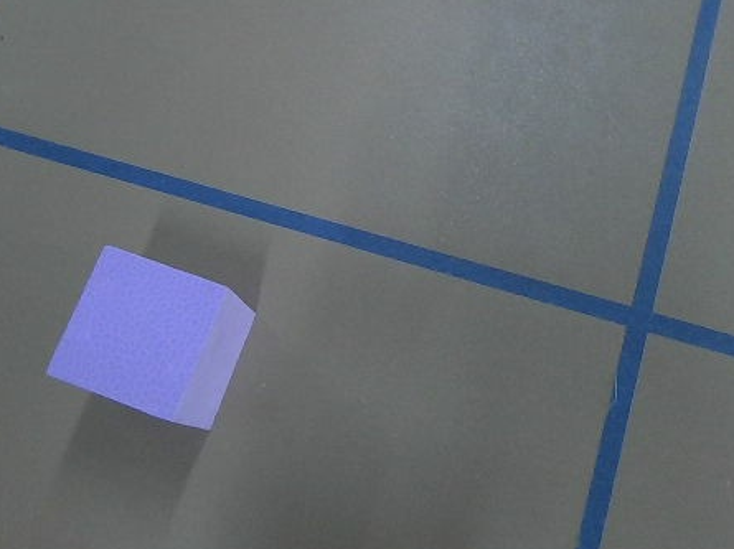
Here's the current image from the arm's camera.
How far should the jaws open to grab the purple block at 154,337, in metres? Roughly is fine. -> About 0.08 metres.
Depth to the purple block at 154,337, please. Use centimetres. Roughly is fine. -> Approximately 33 centimetres.
